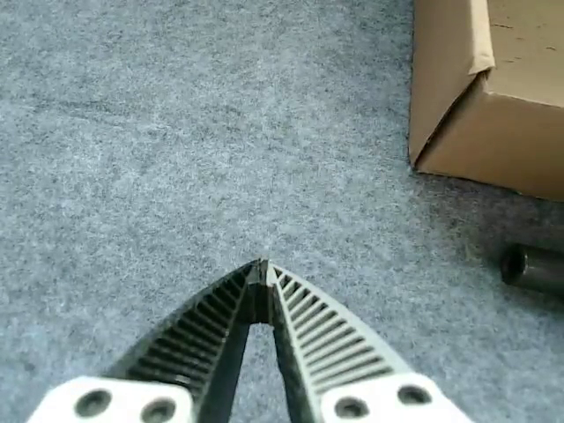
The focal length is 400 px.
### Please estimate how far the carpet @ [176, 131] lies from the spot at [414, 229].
12cm

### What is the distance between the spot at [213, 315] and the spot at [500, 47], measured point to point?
21cm

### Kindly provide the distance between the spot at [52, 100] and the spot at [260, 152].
11cm

